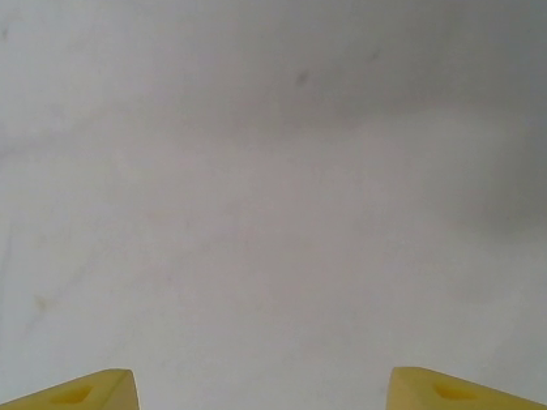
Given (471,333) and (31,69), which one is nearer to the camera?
(471,333)

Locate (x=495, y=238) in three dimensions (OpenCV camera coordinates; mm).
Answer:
(53, 8, 125)

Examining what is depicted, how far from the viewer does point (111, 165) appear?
162mm

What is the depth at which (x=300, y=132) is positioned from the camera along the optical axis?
13.6 cm

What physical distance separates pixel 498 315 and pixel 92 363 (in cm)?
14.1

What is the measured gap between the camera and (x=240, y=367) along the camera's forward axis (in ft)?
0.54

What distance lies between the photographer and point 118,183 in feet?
0.53

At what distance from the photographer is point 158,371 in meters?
0.18

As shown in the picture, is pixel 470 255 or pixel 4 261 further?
pixel 4 261

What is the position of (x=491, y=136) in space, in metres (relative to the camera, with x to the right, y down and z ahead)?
(0.050, -0.016, 0.119)

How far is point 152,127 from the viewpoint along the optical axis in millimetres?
153

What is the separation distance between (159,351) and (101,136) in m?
0.08

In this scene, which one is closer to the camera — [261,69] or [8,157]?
[261,69]

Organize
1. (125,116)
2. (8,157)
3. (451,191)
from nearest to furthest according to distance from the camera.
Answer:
(451,191)
(125,116)
(8,157)

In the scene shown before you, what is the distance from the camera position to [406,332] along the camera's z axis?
14.0 cm

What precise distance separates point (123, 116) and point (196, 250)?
4.7 centimetres

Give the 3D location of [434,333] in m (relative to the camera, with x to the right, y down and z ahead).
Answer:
(0.042, 0.034, 0.137)

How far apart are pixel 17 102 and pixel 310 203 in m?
0.11

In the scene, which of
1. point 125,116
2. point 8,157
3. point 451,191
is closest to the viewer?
point 451,191

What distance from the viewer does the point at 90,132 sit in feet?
0.53

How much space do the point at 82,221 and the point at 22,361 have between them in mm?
78

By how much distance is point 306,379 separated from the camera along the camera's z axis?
156 millimetres

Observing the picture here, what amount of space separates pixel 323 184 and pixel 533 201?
0.164 feet
